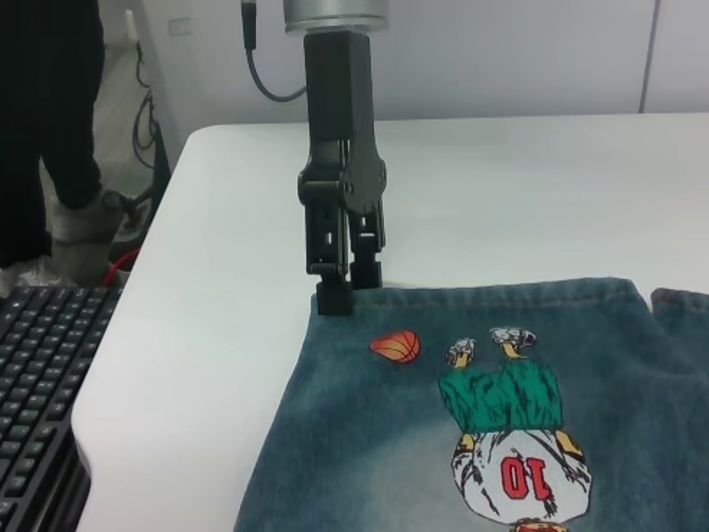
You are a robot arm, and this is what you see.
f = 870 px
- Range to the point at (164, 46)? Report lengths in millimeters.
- 1320 mm
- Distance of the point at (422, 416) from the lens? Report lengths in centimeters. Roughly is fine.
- 41 cm
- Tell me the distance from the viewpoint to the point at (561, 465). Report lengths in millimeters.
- 384 mm
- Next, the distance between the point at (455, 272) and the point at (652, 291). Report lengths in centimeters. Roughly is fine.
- 11 cm
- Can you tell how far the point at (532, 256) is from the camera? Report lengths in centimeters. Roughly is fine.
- 54 cm
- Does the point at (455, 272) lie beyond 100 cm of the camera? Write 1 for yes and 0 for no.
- 0
